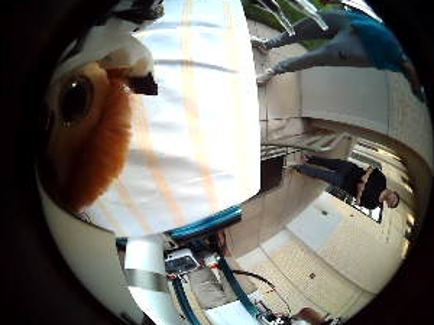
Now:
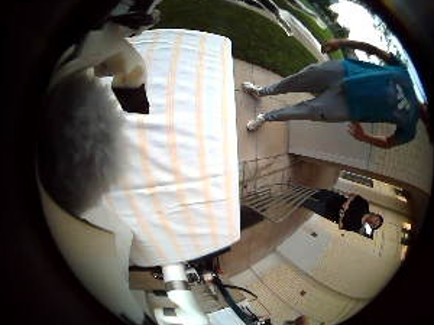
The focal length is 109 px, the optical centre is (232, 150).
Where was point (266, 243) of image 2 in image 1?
[277, 219]
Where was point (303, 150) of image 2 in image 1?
[316, 112]
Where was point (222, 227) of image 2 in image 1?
[221, 147]
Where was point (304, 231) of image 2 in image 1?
[315, 209]
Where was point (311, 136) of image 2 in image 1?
[326, 96]
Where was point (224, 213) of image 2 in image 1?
[227, 105]
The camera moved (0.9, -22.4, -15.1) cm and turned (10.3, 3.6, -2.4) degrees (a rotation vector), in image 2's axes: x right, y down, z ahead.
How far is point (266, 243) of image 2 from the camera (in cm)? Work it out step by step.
Same point in image 1: (277, 219)
Lens distortion: too large to triangulate
Estimated depth ≈ 178.9 cm
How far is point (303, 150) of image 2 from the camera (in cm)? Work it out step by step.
Same point in image 1: (316, 112)
Lens distortion: too large to triangulate
Estimated depth ≈ 136.9 cm
